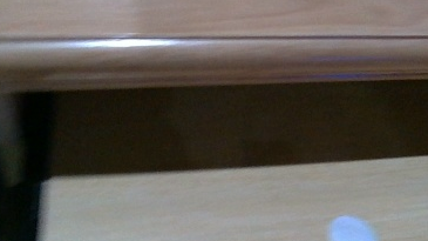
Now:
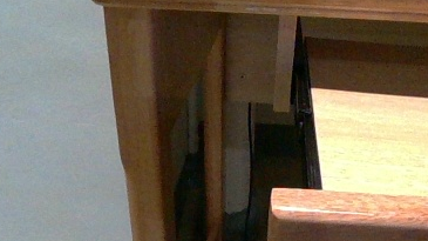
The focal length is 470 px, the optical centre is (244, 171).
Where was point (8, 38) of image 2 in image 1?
out of view
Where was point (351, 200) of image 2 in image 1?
out of view
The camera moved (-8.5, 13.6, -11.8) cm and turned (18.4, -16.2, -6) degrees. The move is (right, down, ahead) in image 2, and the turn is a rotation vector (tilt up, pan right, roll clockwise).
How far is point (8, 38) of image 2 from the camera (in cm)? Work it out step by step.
Match in image 1: out of view, so can't triangulate
Depth by eye ≈ 66.5 cm
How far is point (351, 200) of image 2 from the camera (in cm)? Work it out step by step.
Match in image 1: out of view, so can't triangulate
Depth by eye ≈ 20.4 cm
